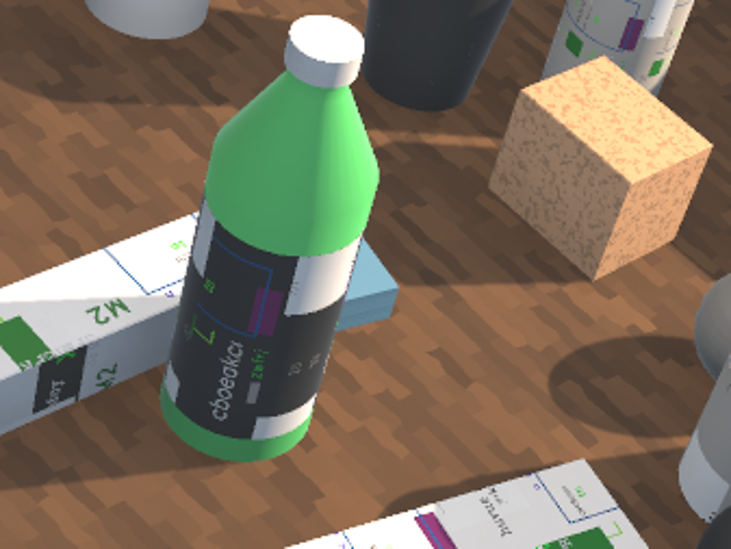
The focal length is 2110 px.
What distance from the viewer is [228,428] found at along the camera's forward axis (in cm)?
94.3

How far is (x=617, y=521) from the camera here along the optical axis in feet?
3.13

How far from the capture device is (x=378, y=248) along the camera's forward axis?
1.08 metres

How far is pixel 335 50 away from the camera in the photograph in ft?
2.73

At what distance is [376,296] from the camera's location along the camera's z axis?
40.40 inches

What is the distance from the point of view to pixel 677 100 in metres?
1.23

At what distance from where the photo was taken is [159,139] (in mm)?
1105
